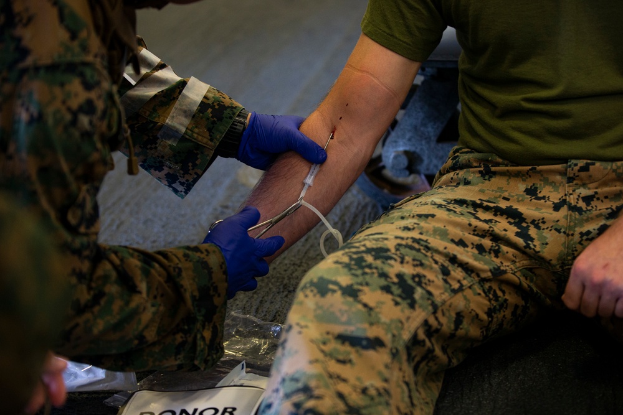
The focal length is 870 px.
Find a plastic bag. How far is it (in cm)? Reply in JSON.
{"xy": [96, 379], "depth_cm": 118.0}
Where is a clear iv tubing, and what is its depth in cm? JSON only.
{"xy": [316, 211], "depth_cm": 121.5}
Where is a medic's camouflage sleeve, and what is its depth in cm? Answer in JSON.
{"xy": [173, 121], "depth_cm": 122.6}
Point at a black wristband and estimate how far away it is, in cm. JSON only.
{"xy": [233, 135], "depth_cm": 127.0}
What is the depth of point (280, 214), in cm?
120.9
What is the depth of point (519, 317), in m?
1.056
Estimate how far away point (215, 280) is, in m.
1.037
